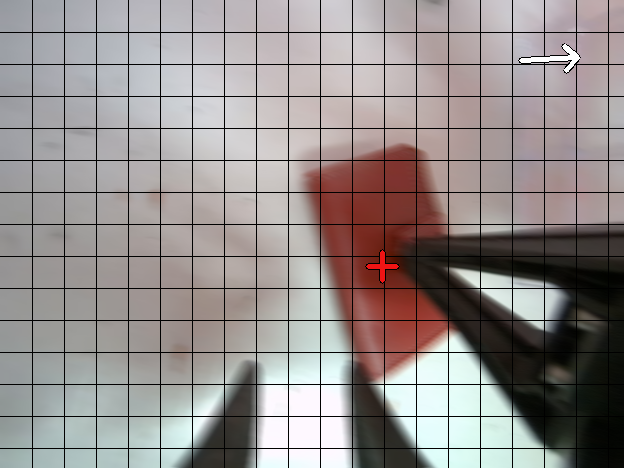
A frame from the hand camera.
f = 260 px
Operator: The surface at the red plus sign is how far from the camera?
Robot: 14.6 cm
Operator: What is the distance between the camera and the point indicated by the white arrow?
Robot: 21.9 cm
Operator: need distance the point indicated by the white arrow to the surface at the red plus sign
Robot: 24.4 cm
